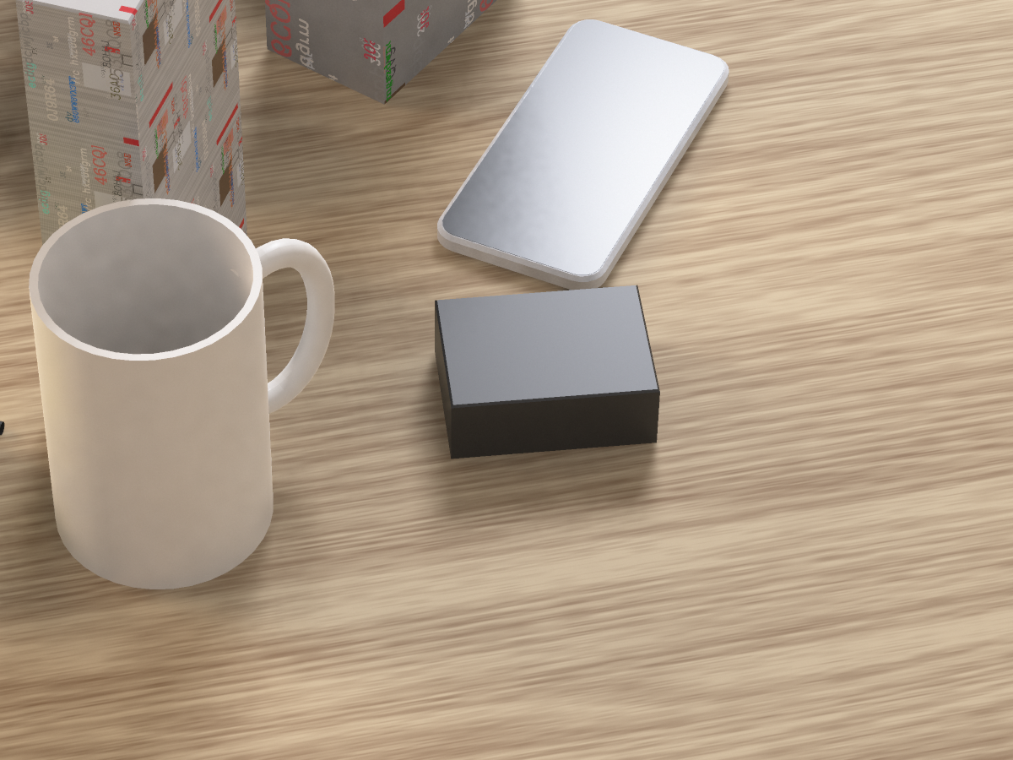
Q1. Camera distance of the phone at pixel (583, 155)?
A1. 4.5 ft.

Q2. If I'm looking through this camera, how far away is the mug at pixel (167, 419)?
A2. 3.8 ft.

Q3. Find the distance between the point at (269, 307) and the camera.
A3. 4.4 ft.

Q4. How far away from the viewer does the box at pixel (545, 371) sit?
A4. 4.2 ft.

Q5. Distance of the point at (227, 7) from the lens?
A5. 4.1 ft.

